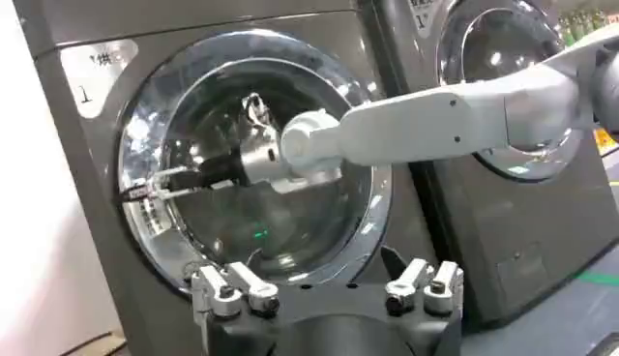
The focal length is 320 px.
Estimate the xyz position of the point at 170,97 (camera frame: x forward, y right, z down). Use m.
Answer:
(0.586, -0.252, -0.150)

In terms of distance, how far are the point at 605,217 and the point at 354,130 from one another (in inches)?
39.66

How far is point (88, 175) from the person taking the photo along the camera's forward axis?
55.1cm

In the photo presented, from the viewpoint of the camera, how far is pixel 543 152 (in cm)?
88.2

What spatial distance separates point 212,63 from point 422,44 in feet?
1.805

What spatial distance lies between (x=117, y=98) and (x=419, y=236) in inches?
27.75

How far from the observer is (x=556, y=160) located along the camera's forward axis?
0.887 meters

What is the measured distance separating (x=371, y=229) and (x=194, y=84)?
467 millimetres

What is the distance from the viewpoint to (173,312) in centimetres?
55.4

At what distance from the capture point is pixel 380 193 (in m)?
0.717

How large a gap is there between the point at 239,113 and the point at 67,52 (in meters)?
0.310

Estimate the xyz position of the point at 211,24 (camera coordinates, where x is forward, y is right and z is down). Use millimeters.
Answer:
(644, -195, -312)

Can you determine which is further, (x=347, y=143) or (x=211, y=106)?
(x=211, y=106)

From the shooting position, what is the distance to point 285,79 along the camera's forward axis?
692mm

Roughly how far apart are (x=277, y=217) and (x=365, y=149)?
33.5cm

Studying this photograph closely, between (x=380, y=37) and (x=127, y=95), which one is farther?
(x=380, y=37)

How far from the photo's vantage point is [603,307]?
711 millimetres

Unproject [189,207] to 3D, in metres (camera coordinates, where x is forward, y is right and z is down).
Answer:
(0.610, -0.226, 0.056)

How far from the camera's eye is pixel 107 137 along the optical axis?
558 mm

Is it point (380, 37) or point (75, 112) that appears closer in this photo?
point (75, 112)

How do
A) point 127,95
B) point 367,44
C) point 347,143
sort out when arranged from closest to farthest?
point 347,143
point 127,95
point 367,44

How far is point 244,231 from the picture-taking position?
2.125ft

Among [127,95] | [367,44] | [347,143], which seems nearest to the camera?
[347,143]
